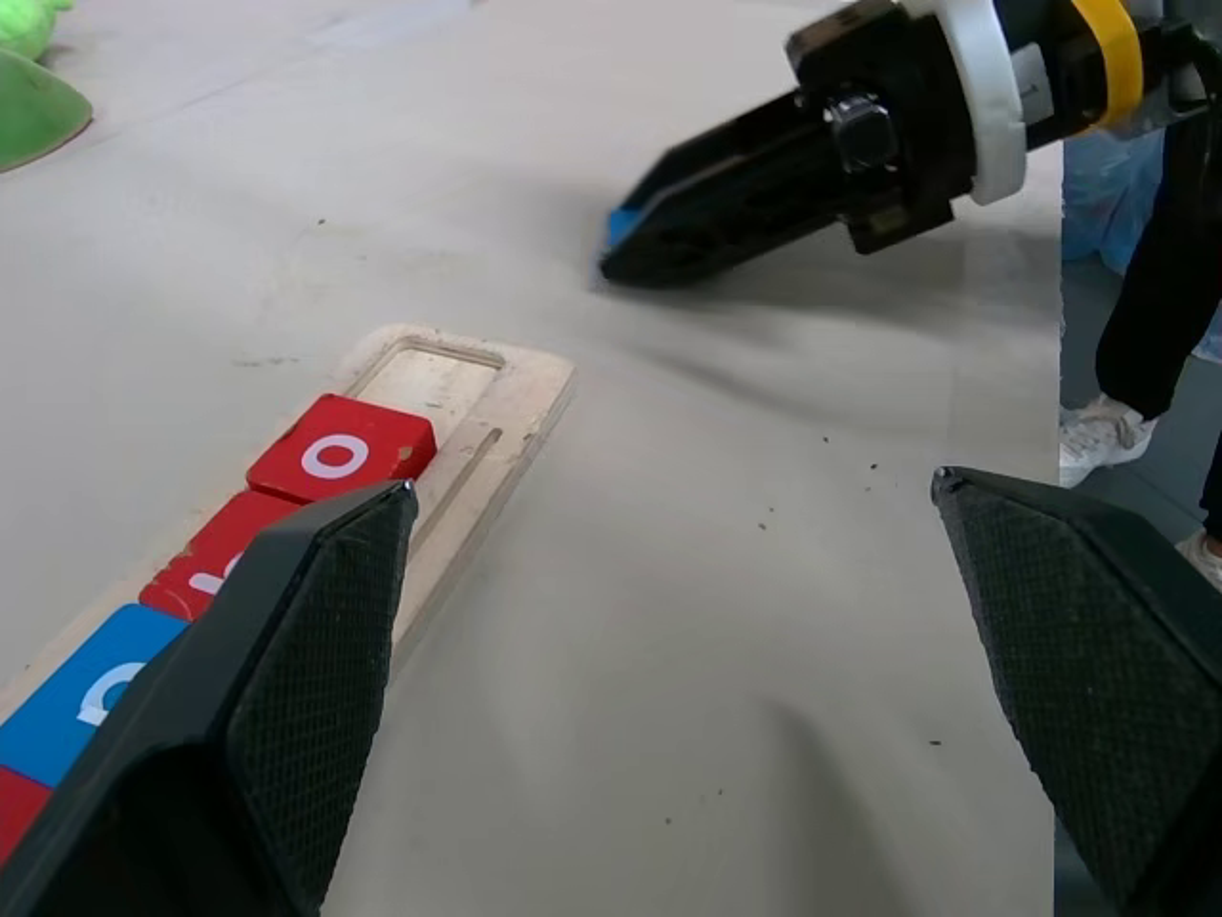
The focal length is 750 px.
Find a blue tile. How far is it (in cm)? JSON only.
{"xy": [52, 726], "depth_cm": 11.7}
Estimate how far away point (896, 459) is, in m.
0.179
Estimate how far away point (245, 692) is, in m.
0.060
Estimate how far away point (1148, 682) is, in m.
0.063
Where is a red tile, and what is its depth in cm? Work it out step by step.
Pixel: (350, 444)
Opposite edges: (255, 463), (429, 422)
Span in the image = √((429 - 255)² + (463 - 422)²) = 179 px
True span ≈ 3.8 cm
Depth = focal length · true span / span in the image = 750 · 3.8 / 179 = 15.9 cm
